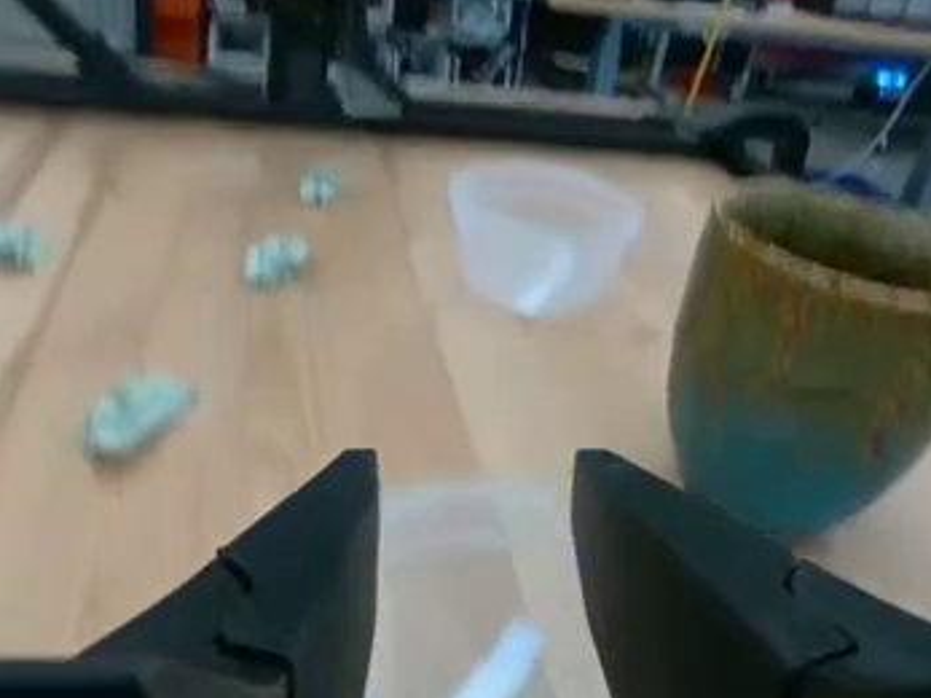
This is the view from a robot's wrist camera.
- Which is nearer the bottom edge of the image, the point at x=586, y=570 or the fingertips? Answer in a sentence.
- The point at x=586, y=570 is closer to the bottom edge than the fingertips.
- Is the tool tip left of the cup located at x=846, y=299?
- yes
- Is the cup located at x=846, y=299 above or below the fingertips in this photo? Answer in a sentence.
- In the photo, the cup located at x=846, y=299 is above the fingertips.
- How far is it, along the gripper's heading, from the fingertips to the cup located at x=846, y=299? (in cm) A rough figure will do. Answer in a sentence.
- The remaining forward travel before the fingers are even with the cup located at x=846, y=299 is 16 centimeters.
